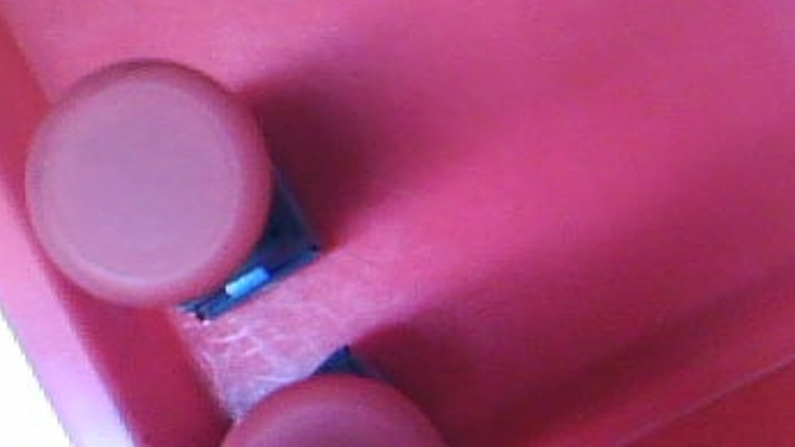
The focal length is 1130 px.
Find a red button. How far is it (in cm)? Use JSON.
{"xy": [148, 160], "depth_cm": 17.4}
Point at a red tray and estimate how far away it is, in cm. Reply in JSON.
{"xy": [660, 118], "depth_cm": 24.0}
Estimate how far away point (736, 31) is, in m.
0.238
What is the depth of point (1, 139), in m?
0.230
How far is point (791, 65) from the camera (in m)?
0.237
